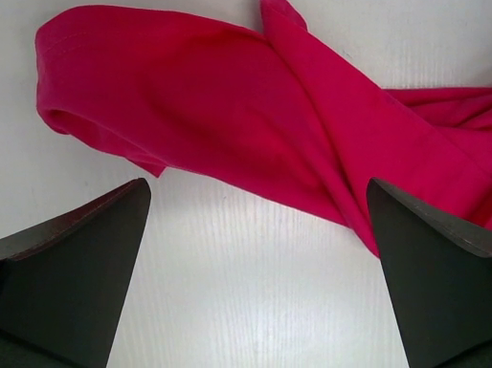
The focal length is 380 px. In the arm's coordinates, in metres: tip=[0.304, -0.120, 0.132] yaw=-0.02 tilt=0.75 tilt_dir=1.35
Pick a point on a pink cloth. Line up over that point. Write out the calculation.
Pink cloth: at (263, 112)
Where the gripper would land: (234, 153)
Gap right in the picture ≈ 0.019 m
Gap up in the picture ≈ 0.024 m
Picture right, in the arm's axes = (cos(yaw), sin(yaw)) = (cos(-0.02), sin(-0.02)) = (1.000, -0.020)
Picture up, in the arm's axes = (-sin(yaw), cos(yaw)) = (0.020, 1.000)
Move = gap right × picture right + gap up × picture up = 0.019 × (1.000, -0.020) + 0.024 × (0.020, 1.000) = (0.019, 0.024) m
Goal = tip + move = (0.304, -0.120) + (0.019, 0.024) = (0.323, -0.096) m
Distance to move = √(0.019² + 0.024²) = 0.031 m
Lined up already (within 0.02 m)? 0.031 ≥ 0.02, so no
